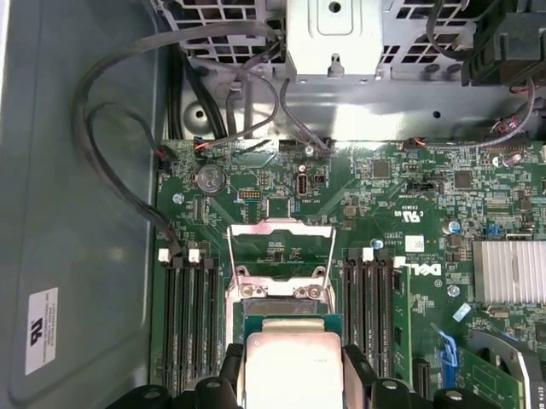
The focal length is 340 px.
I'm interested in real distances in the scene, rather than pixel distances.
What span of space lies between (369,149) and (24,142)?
204 mm

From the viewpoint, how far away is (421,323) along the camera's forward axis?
232 millimetres

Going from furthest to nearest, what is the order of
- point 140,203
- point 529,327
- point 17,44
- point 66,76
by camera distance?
1. point 529,327
2. point 140,203
3. point 66,76
4. point 17,44

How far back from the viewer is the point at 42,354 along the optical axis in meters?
0.13

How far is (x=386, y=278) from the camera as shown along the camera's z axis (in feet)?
0.76

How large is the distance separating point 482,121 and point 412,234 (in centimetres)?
10.9

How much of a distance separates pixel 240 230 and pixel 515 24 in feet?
0.60

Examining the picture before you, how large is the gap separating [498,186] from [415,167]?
2.40 inches

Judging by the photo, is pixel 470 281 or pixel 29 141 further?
pixel 470 281

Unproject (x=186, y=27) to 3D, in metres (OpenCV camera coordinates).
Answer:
(-0.056, -0.116, 0.215)

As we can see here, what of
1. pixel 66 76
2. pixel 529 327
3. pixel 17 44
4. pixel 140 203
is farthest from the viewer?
pixel 529 327

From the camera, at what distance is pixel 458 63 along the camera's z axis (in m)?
0.26

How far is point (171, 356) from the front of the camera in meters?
0.23

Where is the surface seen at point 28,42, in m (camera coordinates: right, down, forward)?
(-0.090, -0.062, 0.123)

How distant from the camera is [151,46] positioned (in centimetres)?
16.4

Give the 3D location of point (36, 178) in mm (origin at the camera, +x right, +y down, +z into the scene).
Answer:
(-91, -12, 128)

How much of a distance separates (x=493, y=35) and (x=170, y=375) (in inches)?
11.26

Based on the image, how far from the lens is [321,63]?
0.17m

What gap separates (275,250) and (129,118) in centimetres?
12.9

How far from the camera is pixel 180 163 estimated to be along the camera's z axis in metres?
0.25

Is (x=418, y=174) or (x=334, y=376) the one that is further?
(x=418, y=174)

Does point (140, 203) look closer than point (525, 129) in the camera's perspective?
Yes

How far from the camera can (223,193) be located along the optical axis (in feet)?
0.80
